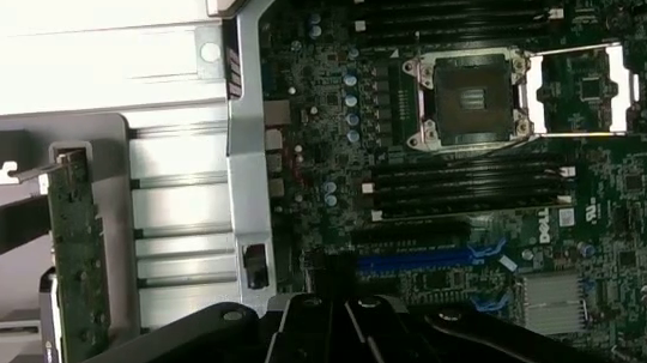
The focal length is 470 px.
(1) Suppose the open CPU socket stays put and the gpu gets nudged toward it. Seen from the camera, does the gpu slide right or left?
Solution: Right.
(2) Sweeping your eyes across the image from left to right, which do you reach first, the gpu or the open CPU socket?
Solution: The gpu.
